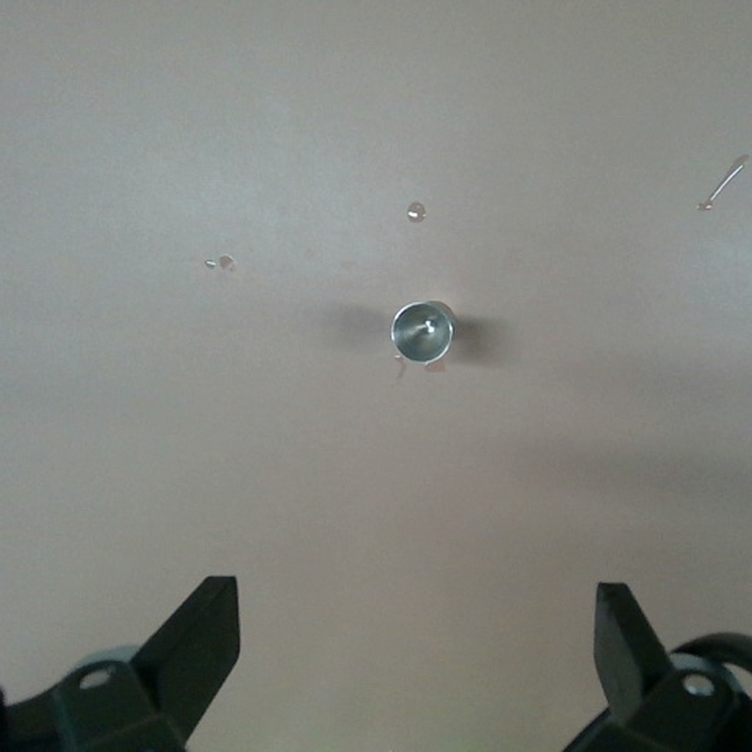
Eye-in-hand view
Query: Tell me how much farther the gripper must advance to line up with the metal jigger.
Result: 43.2 centimetres
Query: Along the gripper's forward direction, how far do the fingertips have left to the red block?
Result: red block not found
